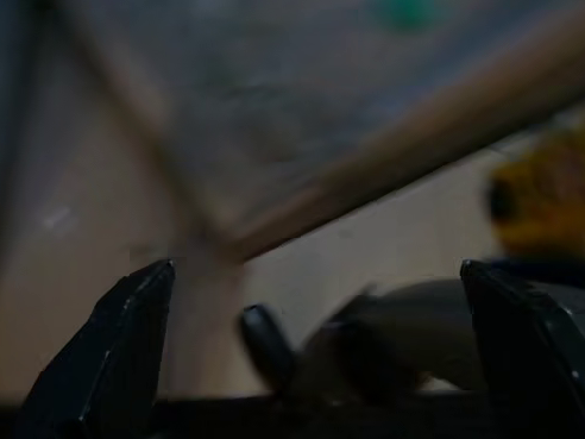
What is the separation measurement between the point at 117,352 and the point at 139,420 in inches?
0.72

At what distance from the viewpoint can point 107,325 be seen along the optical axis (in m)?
0.079

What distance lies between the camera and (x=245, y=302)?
2.447 ft

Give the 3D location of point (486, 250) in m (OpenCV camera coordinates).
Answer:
(0.402, 0.064, 0.989)

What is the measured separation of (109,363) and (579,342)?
0.075 m

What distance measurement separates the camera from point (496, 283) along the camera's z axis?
0.097 m

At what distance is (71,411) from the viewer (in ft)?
0.212

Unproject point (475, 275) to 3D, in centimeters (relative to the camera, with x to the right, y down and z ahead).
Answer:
(4.0, 1.2, 10.6)

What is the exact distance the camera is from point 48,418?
6.4cm

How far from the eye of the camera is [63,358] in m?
0.073

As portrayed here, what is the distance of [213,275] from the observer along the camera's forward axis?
2.447 feet

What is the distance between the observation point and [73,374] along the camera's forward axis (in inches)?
2.76

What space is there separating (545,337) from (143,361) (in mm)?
71

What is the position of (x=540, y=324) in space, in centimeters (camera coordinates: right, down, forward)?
(4.2, 1.8, 8.1)

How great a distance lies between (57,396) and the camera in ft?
0.220
